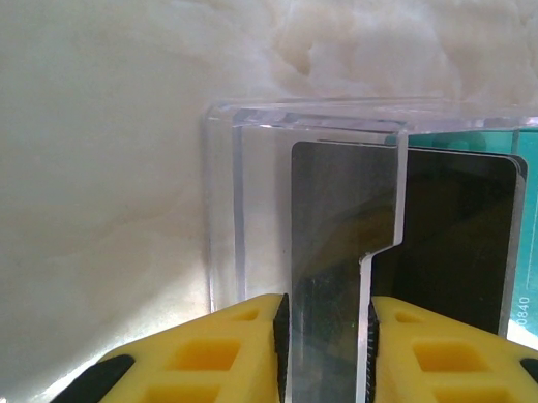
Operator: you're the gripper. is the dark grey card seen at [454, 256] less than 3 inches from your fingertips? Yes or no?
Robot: yes
